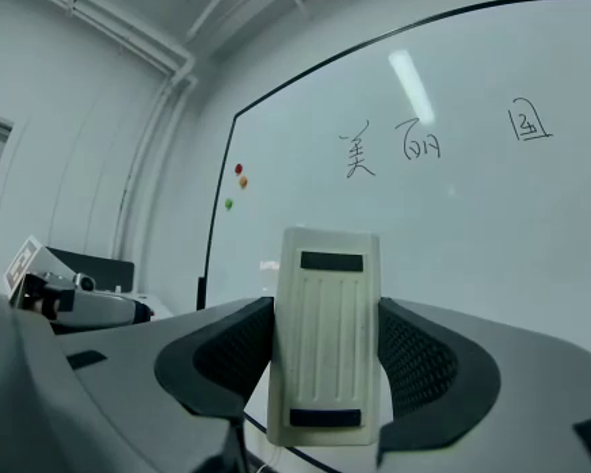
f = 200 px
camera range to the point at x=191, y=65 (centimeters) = 137.1
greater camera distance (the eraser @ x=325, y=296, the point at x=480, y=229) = point at x=480, y=229
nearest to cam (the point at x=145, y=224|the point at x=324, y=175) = point at x=324, y=175
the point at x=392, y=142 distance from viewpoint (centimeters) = 27.0
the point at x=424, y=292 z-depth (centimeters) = 22.7
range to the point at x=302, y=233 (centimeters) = 10.4
